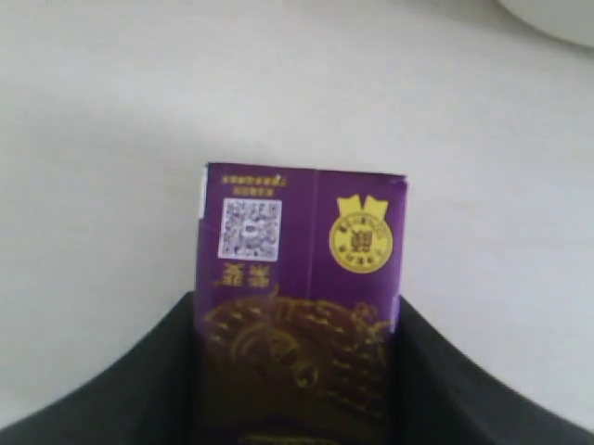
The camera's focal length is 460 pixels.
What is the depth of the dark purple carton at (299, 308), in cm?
9.2
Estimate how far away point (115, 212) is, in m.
0.143
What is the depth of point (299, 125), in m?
0.143
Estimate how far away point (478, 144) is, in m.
0.141
